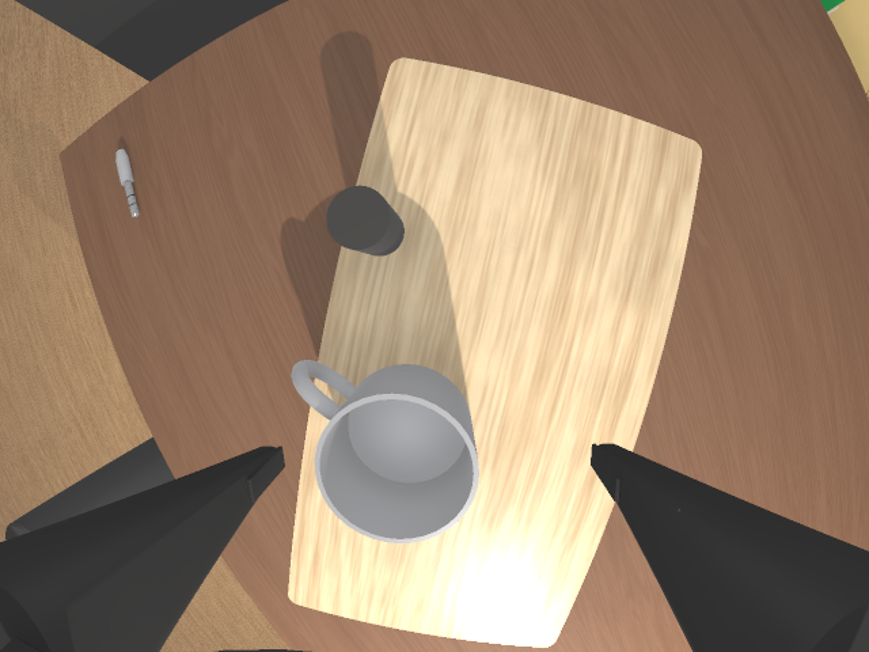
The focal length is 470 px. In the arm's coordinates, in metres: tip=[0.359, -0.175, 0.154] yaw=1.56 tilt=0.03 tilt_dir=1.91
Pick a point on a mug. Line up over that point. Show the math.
Mug: pixel (393, 450)
Going straight down, the gripper lands at: (441, 370)
Error right in the image ≈ -0.034 m
Error up in the image ≈ -0.055 m
Image right, in the arm's axes = (cos(yaw), sin(yaw)) = (cos(1.56), sin(1.56)) = (0.011, 1.000)
Image up, in the arm's axes = (-sin(yaw), cos(yaw)) = (-1.000, 0.011)
Move = error right · image right + error up · image up = -0.034 · (0.011, 1.000) + (-0.055) · (-1.000, 0.011) = (0.055, -0.035) m
New position = tip + move = (0.359, -0.175) + (0.055, -0.035) = (0.414, -0.210) m
Distance to move = √(0.055² + (-0.035)²) = 0.065 m
Lined up before moving (within 0.02 m)? 0.065 ≥ 0.02, so no
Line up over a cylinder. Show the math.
Cylinder: pixel (364, 222)
Going straight down, the gripper lands at: (441, 370)
Error right in the image ≈ -0.034 m
Error up in the image ≈ 0.090 m
Image right, in the arm's axes = (cos(yaw), sin(yaw)) = (cos(1.56), sin(1.56)) = (0.011, 1.000)
Image up, in the arm's axes = (-sin(yaw), cos(yaw)) = (-1.000, 0.011)
Move = error right · image right + error up · image up = -0.034 · (0.011, 1.000) + 0.090 · (-1.000, 0.011) = (-0.090, -0.033) m
New position = tip + move = (0.359, -0.175) + (-0.090, -0.033) = (0.269, -0.208) m
Distance to move = √((-0.090)² + (-0.033)²) = 0.096 m
Lined up before moving (within 0.02 m)? 0.096 ≥ 0.02, so no
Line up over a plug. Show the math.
Plug: pixel (126, 179)
Going straight down, the gripper lands at: (441, 370)
Error right in the image ≈ -0.238 m
Error up in the image ≈ 0.148 m
Image right, in the arm's axes = (cos(yaw), sin(yaw)) = (cos(1.56), sin(1.56)) = (0.011, 1.000)
Image up, in the arm's axes = (-sin(yaw), cos(yaw)) = (-1.000, 0.011)
Move = error right · image right + error up · image up = -0.238 · (0.011, 1.000) + 0.148 · (-1.000, 0.011) = (-0.151, -0.236) m
New position = tip + move = (0.359, -0.175) + (-0.151, -0.236) = (0.208, -0.411) m
Distance to move = √((-0.151)² + (-0.236)²) = 0.280 m
Lined up before moving (within 0.02 m)? 0.280 ≥ 0.02, so no
